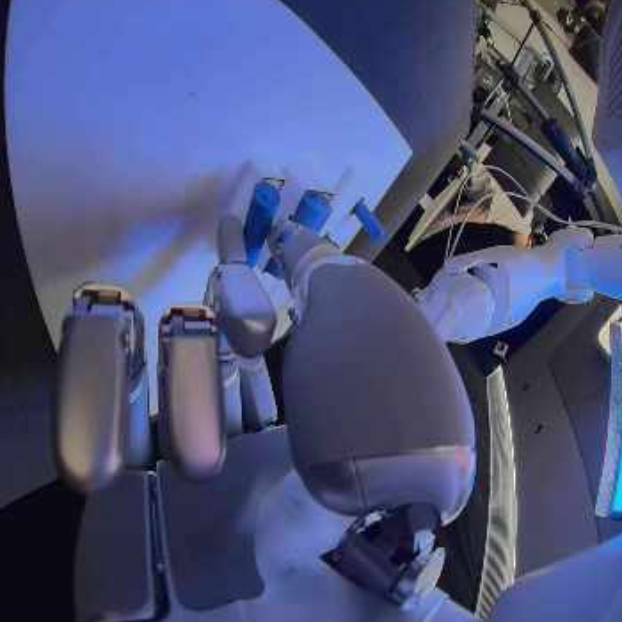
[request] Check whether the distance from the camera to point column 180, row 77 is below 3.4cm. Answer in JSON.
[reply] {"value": false}
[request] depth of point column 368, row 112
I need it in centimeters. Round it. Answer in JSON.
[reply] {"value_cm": 15}
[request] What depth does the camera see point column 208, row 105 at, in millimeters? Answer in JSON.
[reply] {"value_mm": 75}
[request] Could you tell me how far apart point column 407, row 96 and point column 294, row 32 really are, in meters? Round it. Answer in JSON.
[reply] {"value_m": 0.16}
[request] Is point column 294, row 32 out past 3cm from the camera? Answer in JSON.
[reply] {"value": true}
